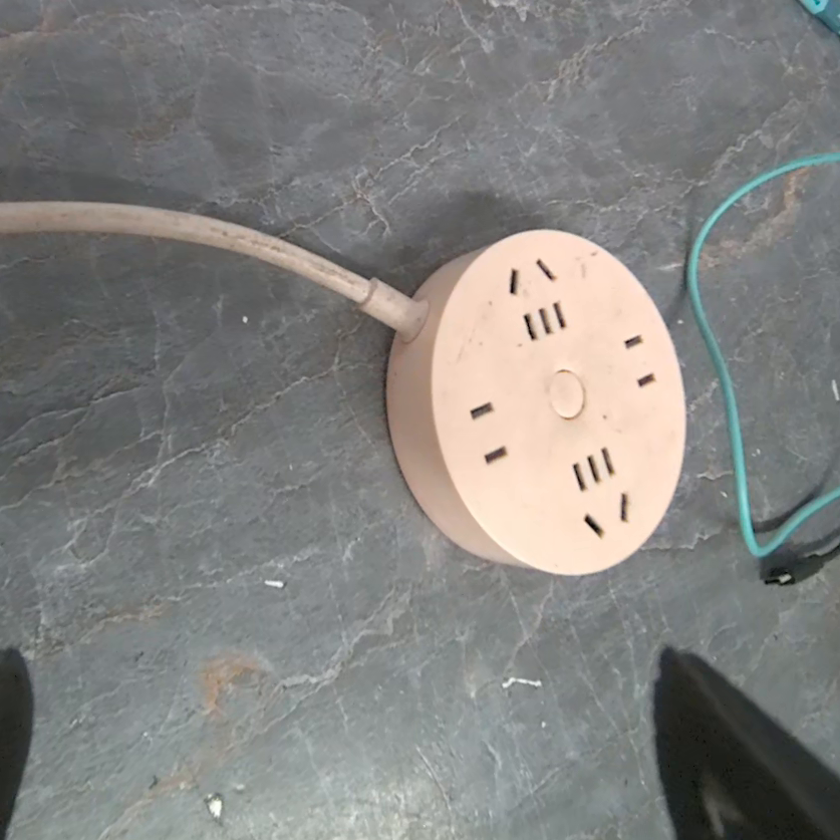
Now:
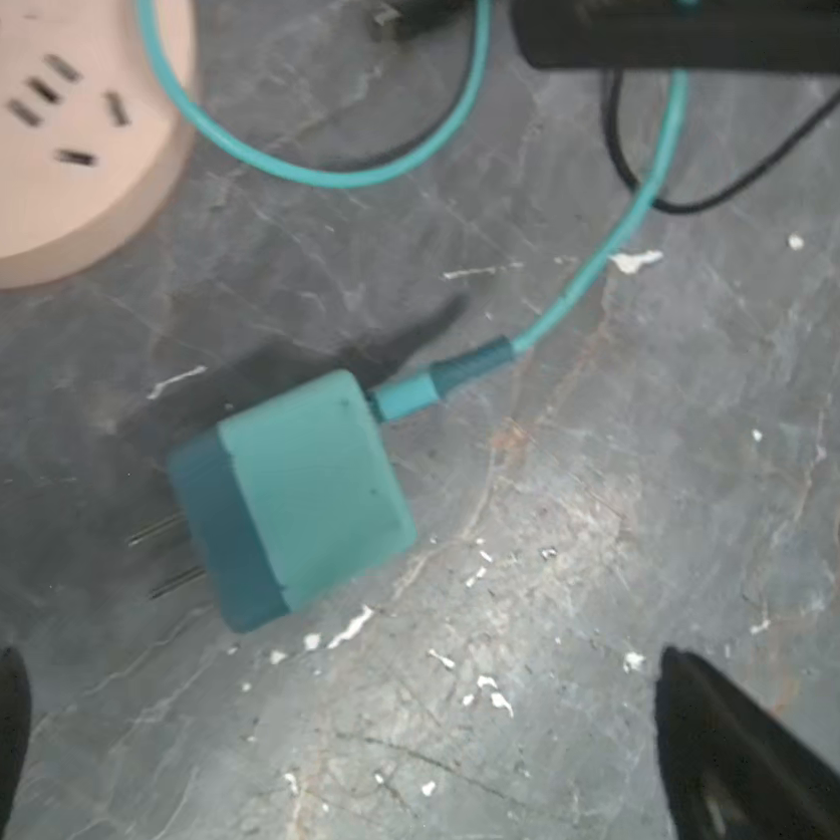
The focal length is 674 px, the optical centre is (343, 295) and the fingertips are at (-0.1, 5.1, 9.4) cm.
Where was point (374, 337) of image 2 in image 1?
[639, 729]
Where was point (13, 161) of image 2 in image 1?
[563, 505]
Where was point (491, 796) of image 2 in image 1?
out of view
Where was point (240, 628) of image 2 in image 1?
out of view
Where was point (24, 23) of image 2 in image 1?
[599, 418]
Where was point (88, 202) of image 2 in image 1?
[589, 560]
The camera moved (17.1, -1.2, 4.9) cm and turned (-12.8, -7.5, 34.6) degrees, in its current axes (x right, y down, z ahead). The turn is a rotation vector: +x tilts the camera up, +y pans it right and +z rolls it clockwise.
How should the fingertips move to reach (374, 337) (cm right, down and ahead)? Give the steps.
Same point in image 1: (639, 729)
Lens distortion: small
Without the rotation = (639, 729) rotated by (12.8, 7.5, -34.6) degrees = (875, 315)
Shift in x = 875 − 374 = 501 px
Pixels from centre = 875 − 343 = 532 px
Depth = (focal length × move right − pixels from centre × move ahead) / shift = (674 × 17.1 − 532 × 4.9) / 501 = (11525.4 − 2606.8) / 501 = 8918.6 / 501 = 17.8 cm
Right of the camera = (x − centre x) × depth / focal length = (374 − 343) × 17.8 / 674 = 0.8 cm
Down from the camera = (y − centre y) × depth / focal length = (337 − 295) × 17.8 / 674 = 1.1 cm
Offset = (right, down, depth) − fingertips = (0.8, 1.1, 17.8) − (-0.1, 5.1, 9.4) = (0.9, -4.0, 8.4) cm
Between the fingers? no
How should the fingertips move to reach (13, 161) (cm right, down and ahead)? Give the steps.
Same point in image 1: (563, 505)
Lens distortion: small
Without the rotation = (563, 505) rotated by (12.8, 7.5, -34.6) degrees = (696, 172)
Shift in x = 696 − 13 = 683 px
Pixels from centre = 696 − 343 = 353 px
Depth = (focal length × move right − pixels from centre × move ahead) / shift = (674 × 17.1 − 353 × 4.9) / 683 = (11525.4 − 1729.7) / 683 = 9795.7 / 683 = 14.3 cm
Right of the camera = (x − centre x) × depth / focal length = (13 − 343) × 14.3 / 674 = -7.0 cm
Down from the camera = (y − centre y) × depth / focal length = (161 − 295) × 14.3 / 674 = -2.8 cm
Offset = (right, down, depth) − fingertips = (-7.0, -2.8, 14.3) − (-0.1, 5.1, 9.4) = (-6.9, -7.9, 4.9) cm
Between the fingers? no
